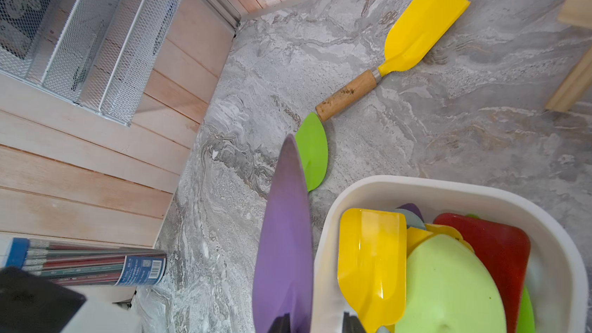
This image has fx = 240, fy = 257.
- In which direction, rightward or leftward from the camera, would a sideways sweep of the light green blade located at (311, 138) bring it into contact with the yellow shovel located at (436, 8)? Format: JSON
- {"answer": "rightward"}
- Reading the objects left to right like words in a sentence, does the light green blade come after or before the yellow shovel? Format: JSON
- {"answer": "before"}
